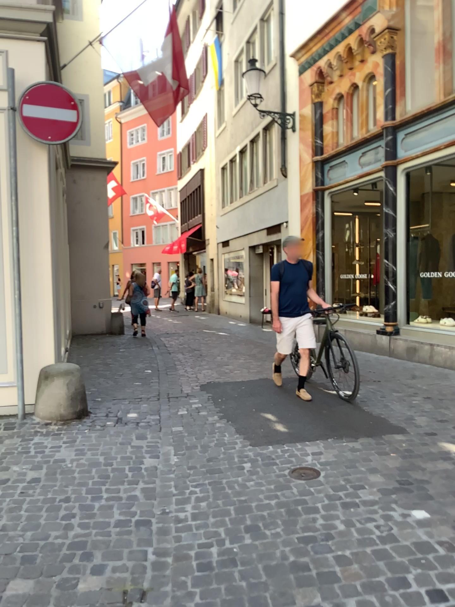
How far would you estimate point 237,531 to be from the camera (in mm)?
2605

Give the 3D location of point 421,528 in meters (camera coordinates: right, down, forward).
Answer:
(0.97, 1.14, 2.53)

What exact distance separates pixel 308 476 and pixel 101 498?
1.28 metres

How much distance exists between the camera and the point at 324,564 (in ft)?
7.47

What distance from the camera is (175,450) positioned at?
3.76m

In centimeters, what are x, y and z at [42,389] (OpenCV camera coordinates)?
(-167, 78, 450)

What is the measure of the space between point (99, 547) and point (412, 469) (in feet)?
6.57

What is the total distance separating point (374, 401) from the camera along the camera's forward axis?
493 cm

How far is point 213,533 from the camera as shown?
259cm

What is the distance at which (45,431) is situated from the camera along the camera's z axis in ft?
13.5

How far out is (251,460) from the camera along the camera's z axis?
11.6 ft

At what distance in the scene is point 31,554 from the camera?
2.40 metres

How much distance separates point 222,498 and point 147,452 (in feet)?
3.06

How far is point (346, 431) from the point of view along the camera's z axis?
4.05 metres

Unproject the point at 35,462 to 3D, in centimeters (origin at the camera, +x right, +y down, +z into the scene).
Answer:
(-134, 112, 349)
